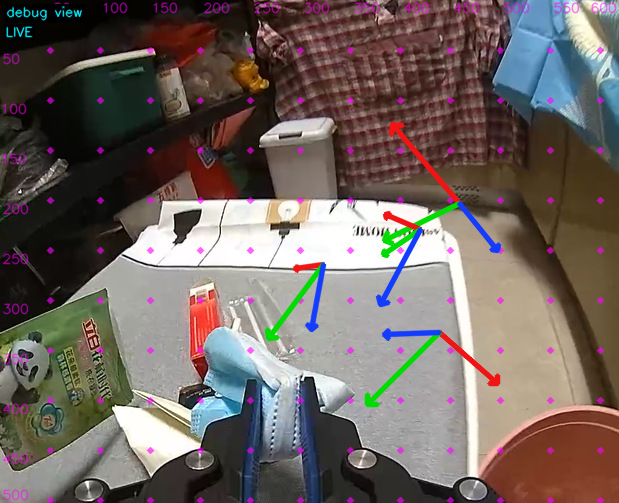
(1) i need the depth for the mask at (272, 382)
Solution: 127 mm.
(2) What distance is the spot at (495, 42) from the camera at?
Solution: 812 mm.
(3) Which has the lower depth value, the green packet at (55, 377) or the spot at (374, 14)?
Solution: The green packet at (55, 377).
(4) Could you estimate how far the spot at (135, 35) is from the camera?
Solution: 663 mm.
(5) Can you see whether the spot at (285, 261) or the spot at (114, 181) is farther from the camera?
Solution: The spot at (114, 181).
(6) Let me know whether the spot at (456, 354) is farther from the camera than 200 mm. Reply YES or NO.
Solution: YES.
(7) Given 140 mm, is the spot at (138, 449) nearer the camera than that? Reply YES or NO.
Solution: NO.
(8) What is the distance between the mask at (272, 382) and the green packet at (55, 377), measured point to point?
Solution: 161 mm.
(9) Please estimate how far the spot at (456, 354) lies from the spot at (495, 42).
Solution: 982 mm.
